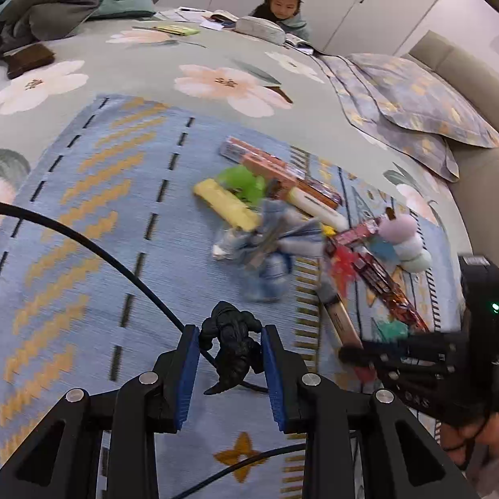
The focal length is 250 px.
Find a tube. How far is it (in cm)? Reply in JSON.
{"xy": [340, 317], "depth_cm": 21.1}
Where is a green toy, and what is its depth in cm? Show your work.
Position in the image: (243, 183)
Edge pixels: (234, 195), (251, 171)
Span in pixels = √((251 - 234)² + (195 - 171)²) = 29 px
Real span ≈ 2.8 cm
Distance = focal length × real span / span in pixels = 250 × 2.8 / 29 = 24.1 cm
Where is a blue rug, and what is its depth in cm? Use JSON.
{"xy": [110, 235], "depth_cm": 18.7}
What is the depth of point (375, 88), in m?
0.506
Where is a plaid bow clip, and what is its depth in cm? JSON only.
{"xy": [271, 241], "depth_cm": 19.7}
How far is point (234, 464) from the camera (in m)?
0.147
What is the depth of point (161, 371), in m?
0.081
